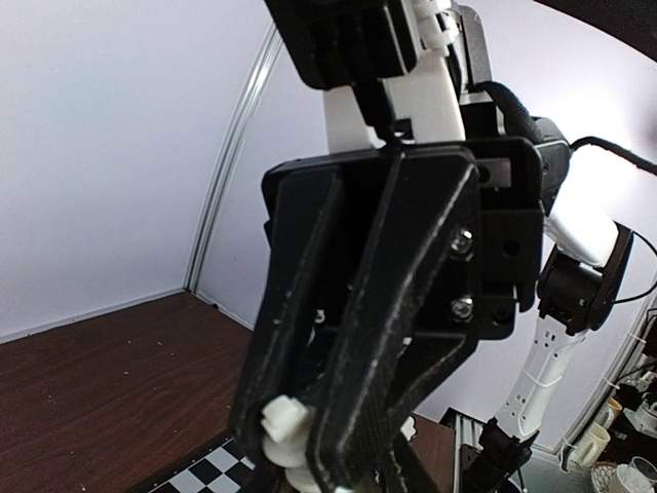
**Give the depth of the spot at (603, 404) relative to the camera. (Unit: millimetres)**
575 millimetres

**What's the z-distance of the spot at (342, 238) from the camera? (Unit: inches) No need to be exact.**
4 inches

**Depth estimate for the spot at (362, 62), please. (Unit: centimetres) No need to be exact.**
8 centimetres

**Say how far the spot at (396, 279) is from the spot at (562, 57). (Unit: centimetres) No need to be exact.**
78 centimetres

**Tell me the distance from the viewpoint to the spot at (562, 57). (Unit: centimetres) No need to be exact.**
54 centimetres

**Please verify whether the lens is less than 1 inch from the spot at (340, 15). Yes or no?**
no

